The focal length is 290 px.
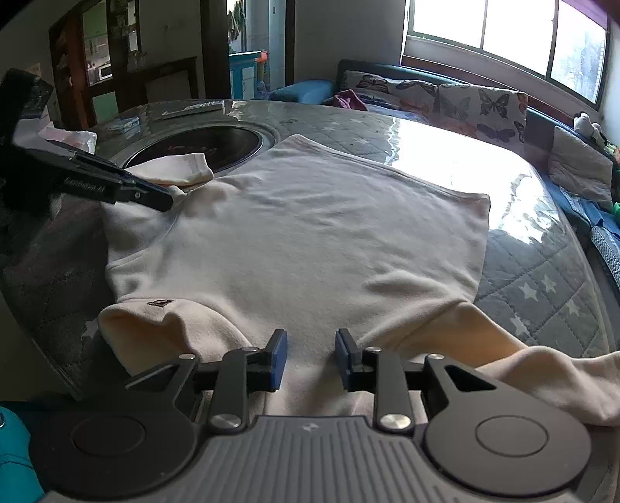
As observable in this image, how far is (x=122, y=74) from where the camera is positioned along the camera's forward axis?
6.258 ft

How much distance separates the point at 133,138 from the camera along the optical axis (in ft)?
1.657

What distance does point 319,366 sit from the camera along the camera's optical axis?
0.162 meters

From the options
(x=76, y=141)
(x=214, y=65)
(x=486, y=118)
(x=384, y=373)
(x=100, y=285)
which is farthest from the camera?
(x=214, y=65)

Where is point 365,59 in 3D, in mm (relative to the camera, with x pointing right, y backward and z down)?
(392, -1596, -1463)

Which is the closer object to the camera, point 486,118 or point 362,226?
point 362,226

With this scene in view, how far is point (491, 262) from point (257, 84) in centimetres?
387.8

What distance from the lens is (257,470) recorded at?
4.2 cm

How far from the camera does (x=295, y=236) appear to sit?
249mm

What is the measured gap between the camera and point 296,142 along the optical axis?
15.71 inches

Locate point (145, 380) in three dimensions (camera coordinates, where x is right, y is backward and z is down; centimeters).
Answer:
(-4.9, -7.1, 3.4)

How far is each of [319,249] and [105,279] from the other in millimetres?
200

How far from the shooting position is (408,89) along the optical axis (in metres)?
1.477

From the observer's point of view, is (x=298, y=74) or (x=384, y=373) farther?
(x=298, y=74)

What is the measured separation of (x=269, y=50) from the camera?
128.67 inches

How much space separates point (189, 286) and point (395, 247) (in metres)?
0.172

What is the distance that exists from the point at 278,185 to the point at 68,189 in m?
0.221

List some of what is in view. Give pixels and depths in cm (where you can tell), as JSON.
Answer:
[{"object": "cream long-sleeved shirt", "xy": [302, 231], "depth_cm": 25.4}, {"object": "round table", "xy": [543, 279], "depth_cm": 22.7}, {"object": "flat packet", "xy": [193, 108], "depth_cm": 58.3}, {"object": "plastic bag", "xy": [65, 137]}]
